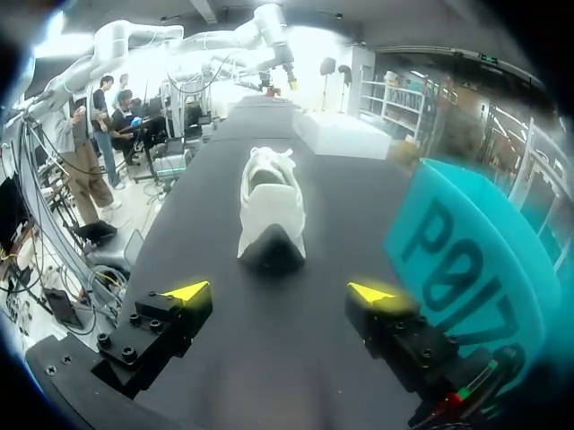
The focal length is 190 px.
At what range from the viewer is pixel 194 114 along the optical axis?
3023 mm

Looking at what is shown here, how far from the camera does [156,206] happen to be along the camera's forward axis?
5.170 ft

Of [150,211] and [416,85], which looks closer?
[150,211]

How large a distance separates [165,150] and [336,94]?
4.267m

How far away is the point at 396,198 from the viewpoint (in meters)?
0.405

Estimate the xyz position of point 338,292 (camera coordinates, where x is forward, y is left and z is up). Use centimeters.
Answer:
(22.0, -7.4, -9.6)

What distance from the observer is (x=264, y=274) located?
0.786ft

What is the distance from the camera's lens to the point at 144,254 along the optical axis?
24.5 centimetres

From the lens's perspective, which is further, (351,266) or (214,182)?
(214,182)

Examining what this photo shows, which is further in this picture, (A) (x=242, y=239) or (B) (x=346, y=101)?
(B) (x=346, y=101)

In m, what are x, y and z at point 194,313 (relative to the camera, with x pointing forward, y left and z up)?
(0.085, 0.046, -0.051)

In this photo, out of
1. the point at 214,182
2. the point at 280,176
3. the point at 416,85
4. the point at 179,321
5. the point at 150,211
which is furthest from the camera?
the point at 416,85

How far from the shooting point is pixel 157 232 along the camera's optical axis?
0.935 feet

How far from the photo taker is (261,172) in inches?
10.11

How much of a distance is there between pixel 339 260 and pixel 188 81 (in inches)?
83.75

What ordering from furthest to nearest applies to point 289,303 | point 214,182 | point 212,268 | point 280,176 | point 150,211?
point 150,211, point 214,182, point 280,176, point 212,268, point 289,303

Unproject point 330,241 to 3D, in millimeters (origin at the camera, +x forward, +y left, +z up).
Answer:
(290, -79, -38)

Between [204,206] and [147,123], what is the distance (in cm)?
218.0

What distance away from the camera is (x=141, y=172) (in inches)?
85.31

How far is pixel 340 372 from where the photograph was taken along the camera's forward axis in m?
0.141

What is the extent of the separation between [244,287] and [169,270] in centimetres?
11.5

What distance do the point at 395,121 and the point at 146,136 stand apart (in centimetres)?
437.2

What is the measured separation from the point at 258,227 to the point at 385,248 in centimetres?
20.9
